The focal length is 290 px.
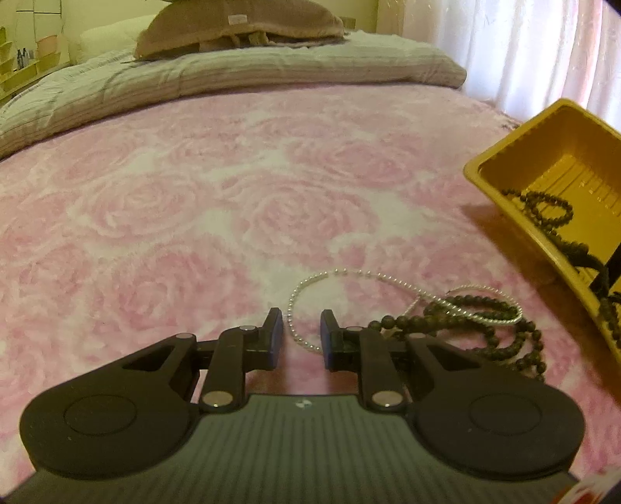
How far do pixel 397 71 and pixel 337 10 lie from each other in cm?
148.6

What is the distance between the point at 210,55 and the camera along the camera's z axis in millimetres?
466

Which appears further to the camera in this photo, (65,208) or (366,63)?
(366,63)

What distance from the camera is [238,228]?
226 mm

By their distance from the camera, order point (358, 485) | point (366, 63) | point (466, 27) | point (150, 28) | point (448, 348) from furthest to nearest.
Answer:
point (466, 27) > point (366, 63) > point (150, 28) > point (448, 348) > point (358, 485)

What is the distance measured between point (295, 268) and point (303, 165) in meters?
0.150

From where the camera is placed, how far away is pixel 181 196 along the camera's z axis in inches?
10.03

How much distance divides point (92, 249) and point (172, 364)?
7.54 inches

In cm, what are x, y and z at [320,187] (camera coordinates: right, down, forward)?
(1.7, -5.6, 27.6)

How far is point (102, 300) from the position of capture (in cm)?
16.2

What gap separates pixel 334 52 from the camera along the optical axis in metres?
0.548

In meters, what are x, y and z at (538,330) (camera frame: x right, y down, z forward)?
(0.162, 0.059, 0.142)

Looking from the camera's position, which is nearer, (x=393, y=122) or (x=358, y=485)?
(x=358, y=485)

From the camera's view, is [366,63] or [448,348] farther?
[366,63]

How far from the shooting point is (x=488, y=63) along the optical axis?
100.2 centimetres

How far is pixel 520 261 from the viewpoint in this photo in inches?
8.21

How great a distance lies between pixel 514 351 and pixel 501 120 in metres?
0.657

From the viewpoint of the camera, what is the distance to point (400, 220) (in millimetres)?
247

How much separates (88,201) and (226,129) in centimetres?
21.3

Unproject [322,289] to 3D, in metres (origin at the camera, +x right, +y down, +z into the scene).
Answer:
(0.013, 0.028, 0.185)

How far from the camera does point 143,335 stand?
14.7cm

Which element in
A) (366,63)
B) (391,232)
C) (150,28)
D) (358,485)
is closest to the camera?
(358,485)

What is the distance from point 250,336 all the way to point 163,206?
7.59 inches
